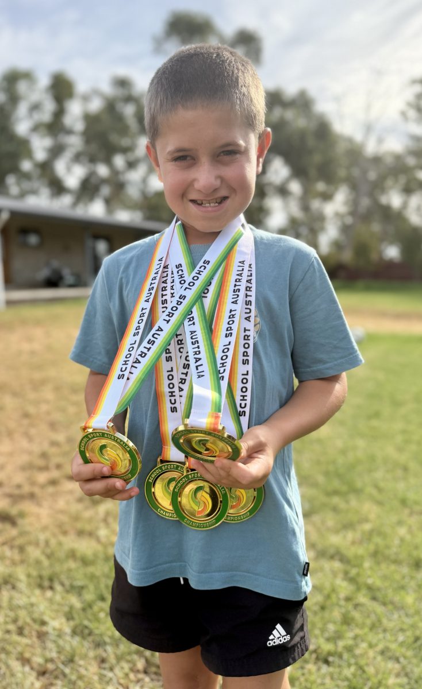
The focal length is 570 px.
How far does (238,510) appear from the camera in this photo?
1241 mm

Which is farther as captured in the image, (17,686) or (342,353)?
(17,686)

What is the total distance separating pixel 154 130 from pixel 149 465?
780 mm

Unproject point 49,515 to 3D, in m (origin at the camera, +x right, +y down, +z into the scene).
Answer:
(-0.97, 1.02, 3.38)

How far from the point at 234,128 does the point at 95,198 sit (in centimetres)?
3877

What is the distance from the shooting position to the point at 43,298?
55.5 ft

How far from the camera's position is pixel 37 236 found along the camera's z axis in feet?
69.9

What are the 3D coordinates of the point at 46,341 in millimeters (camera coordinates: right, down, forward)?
(-2691, -42, 9242)

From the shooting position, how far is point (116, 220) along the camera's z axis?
864 inches

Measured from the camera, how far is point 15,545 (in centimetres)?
304

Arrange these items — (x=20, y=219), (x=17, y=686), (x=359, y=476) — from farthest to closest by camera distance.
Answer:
(x=20, y=219) > (x=359, y=476) > (x=17, y=686)

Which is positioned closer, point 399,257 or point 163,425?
point 163,425

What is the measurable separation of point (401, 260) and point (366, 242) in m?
3.04

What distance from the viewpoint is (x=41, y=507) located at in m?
3.49

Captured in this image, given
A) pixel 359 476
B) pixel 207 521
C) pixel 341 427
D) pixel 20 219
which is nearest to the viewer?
pixel 207 521

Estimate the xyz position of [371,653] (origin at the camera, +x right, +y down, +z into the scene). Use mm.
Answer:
(622, 1199, 2191)

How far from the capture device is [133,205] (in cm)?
3847

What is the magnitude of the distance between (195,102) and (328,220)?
148ft

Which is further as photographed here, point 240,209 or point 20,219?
point 20,219

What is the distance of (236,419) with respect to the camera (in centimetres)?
122

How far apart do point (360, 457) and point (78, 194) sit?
36129 mm

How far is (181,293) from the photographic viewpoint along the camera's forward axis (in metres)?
1.31

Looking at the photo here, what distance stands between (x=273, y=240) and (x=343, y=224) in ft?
152
